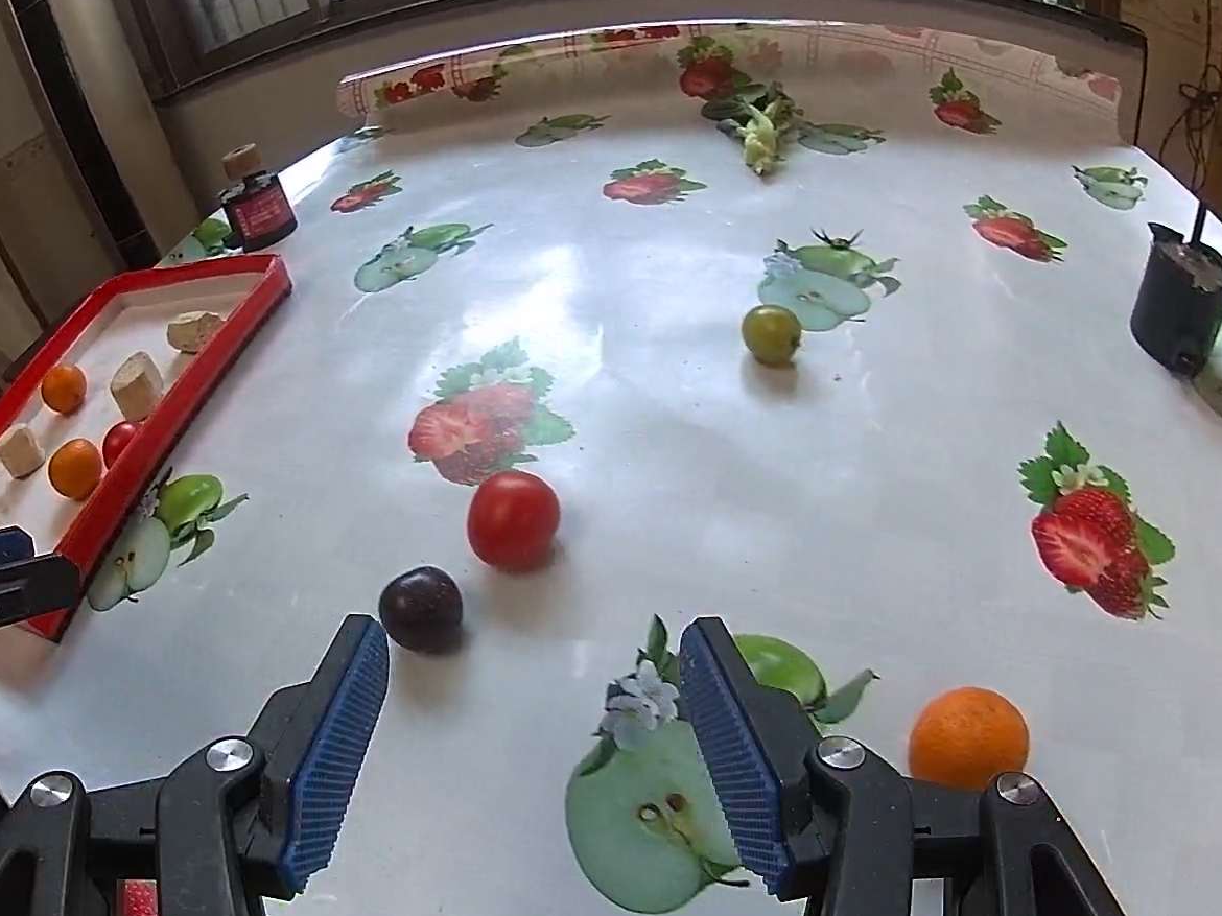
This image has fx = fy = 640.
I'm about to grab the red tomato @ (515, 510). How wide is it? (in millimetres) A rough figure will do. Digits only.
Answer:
30
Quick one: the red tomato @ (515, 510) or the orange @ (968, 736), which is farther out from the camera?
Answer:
red tomato
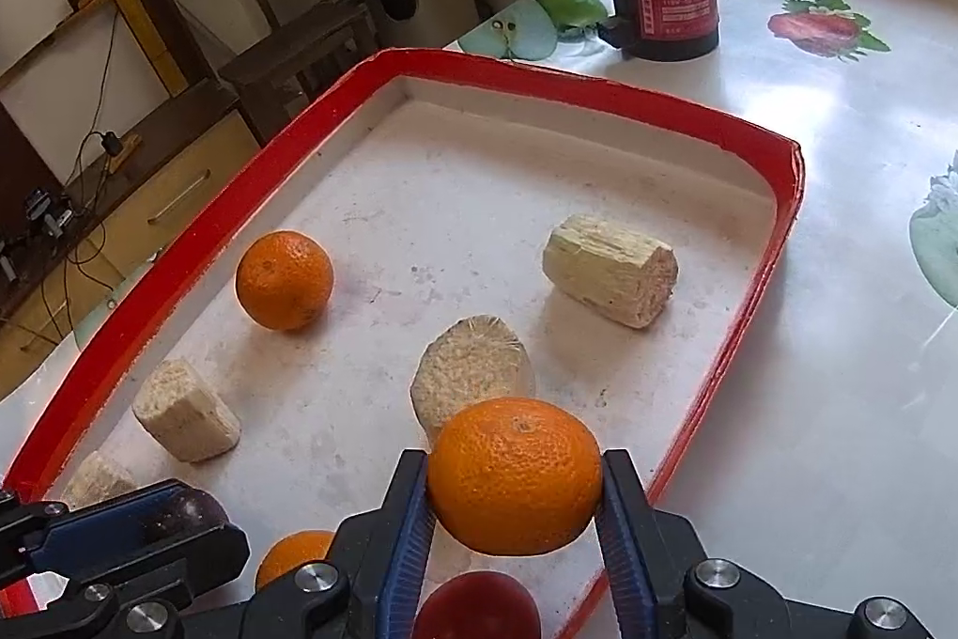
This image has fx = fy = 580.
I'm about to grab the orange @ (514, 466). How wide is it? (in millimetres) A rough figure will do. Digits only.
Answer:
33
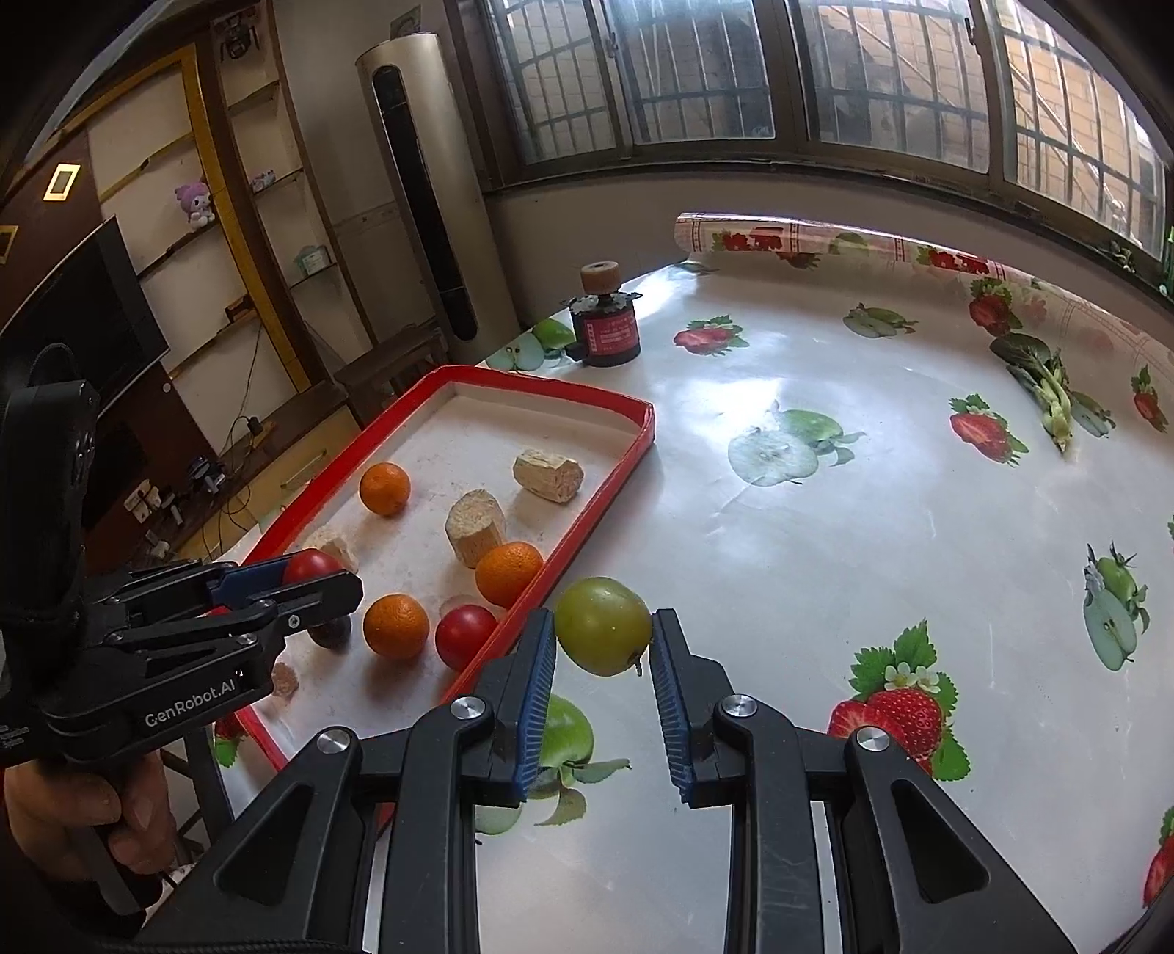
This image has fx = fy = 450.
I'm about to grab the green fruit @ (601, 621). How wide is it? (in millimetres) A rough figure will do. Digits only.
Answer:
27
